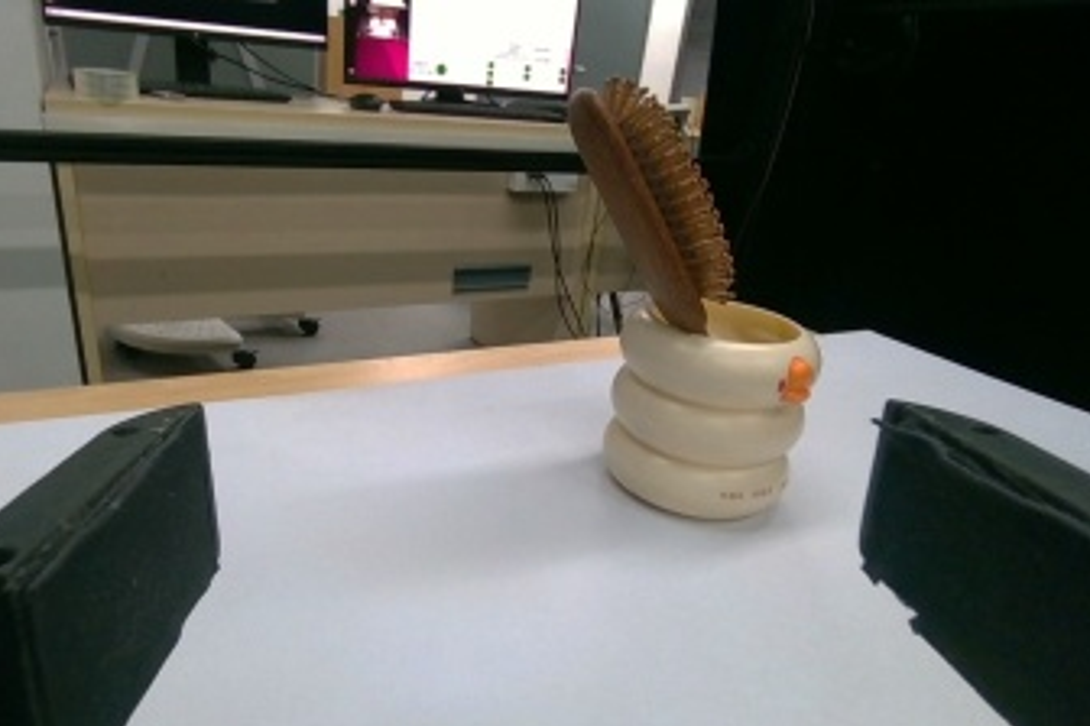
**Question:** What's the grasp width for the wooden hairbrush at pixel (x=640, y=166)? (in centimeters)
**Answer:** 4.1 cm, roughly.

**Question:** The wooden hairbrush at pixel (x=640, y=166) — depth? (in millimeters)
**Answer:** Close to 317 mm.

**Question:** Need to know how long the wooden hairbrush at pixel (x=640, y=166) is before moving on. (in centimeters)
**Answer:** That's around 10.9 cm.

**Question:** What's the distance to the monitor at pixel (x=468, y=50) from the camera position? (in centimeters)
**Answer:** About 176.9 cm.

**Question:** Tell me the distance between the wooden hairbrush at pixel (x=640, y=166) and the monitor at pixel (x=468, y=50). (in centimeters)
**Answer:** It comes to 163.8 cm.

